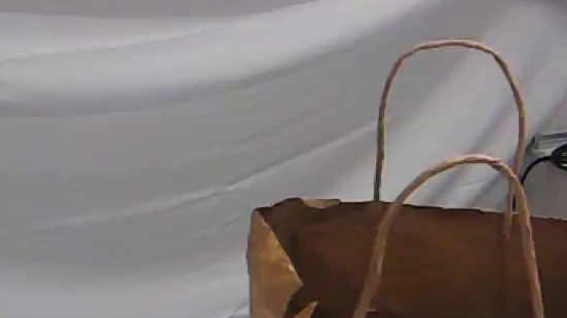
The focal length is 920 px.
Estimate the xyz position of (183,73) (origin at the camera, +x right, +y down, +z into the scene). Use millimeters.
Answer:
(-135, -116, 1270)

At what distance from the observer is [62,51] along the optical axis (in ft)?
3.903

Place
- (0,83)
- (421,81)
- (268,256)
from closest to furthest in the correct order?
(268,256)
(0,83)
(421,81)

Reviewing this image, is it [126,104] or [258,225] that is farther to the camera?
[126,104]

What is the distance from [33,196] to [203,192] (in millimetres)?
247

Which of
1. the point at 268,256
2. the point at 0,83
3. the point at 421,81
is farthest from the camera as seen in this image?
the point at 421,81

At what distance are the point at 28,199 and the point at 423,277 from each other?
887 millimetres

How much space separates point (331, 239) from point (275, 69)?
2.800 feet

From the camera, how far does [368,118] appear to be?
148.9cm

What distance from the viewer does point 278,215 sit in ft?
1.619

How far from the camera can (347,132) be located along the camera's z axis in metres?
1.480

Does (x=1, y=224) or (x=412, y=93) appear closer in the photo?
(x=1, y=224)

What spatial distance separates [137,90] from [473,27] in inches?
23.49

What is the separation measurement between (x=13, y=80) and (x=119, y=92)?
0.133m

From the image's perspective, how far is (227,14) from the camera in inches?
50.14

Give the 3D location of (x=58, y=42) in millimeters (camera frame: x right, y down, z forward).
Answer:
(-279, -145, 1185)

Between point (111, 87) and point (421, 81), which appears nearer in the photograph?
point (111, 87)

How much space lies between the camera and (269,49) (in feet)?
4.315

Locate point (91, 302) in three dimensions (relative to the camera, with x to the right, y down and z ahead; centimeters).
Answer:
(-28.0, 21.1, 138.9)

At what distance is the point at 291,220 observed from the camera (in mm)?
496

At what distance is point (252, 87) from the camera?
4.383 ft

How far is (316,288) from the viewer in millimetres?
505

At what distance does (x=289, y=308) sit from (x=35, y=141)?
878 millimetres
